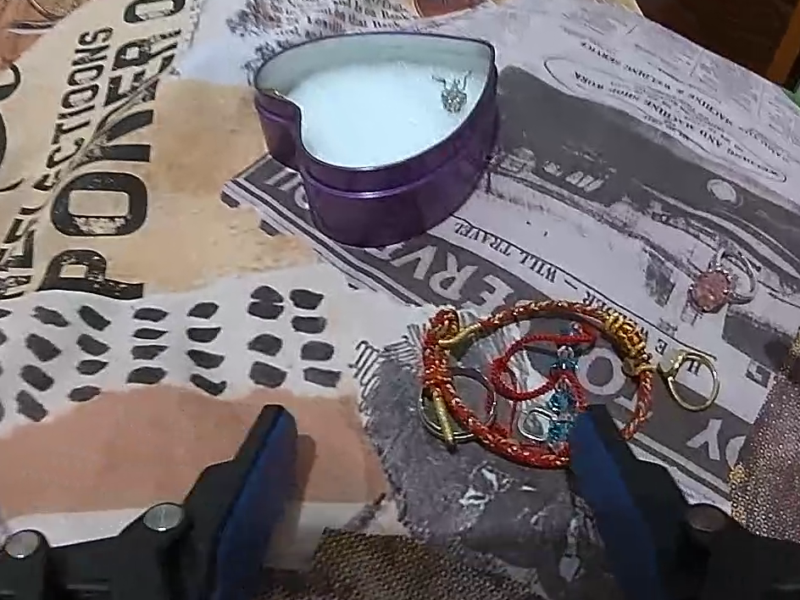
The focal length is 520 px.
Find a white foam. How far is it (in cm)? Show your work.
Position in the image: (375, 113)
Edge pixels: (302, 120), (473, 106)
Apparent size = sqrt((473 - 302)**2 + (120 - 106)**2) = 172 px
Physical size ~ 6.5 cm
Depth = focal length * physical size / apparent size = 520 * 6.5 / 172 = 19.7 cm
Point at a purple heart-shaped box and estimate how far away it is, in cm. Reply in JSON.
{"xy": [393, 201], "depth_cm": 16.8}
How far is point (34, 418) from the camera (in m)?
0.109
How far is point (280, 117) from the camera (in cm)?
18.8
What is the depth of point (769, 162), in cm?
21.2
